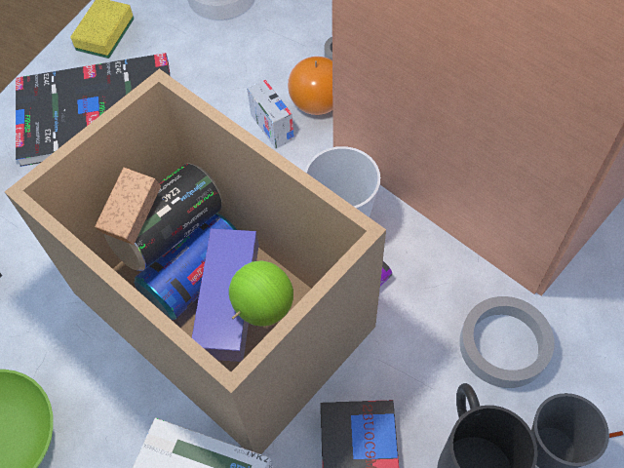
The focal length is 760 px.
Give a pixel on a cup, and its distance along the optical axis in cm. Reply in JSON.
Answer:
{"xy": [568, 432], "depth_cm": 79.4}

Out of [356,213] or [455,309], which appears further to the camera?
[455,309]

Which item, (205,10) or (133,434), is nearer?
(133,434)

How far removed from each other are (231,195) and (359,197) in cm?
16.3

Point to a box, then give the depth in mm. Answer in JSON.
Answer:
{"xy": [128, 206], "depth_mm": 762}

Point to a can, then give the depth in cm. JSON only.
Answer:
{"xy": [172, 216], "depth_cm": 80.6}

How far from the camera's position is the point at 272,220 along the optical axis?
0.829 meters

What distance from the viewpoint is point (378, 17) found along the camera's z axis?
74.0 cm

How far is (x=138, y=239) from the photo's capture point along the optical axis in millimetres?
784

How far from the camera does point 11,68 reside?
6.845ft

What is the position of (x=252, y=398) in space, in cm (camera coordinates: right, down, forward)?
(-5.2, 14.3, 66.1)

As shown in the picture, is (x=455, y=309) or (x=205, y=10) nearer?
(x=455, y=309)

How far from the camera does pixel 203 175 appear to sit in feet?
2.737

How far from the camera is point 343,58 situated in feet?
2.729

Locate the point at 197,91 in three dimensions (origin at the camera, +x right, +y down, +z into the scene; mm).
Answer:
(-160, -199, 1058)

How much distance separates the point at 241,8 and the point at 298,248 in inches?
18.09

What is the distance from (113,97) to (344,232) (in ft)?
1.563

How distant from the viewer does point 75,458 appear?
31.73 inches

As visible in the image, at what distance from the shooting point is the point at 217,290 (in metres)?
0.793

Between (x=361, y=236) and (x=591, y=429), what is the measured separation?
1.008 feet
